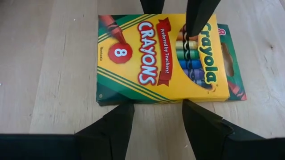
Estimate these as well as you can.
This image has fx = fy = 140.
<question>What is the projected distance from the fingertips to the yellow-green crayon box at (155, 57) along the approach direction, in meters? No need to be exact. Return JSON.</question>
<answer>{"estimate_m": 0.01}</answer>
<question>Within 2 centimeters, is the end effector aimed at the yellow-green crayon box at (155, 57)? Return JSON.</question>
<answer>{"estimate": false}</answer>
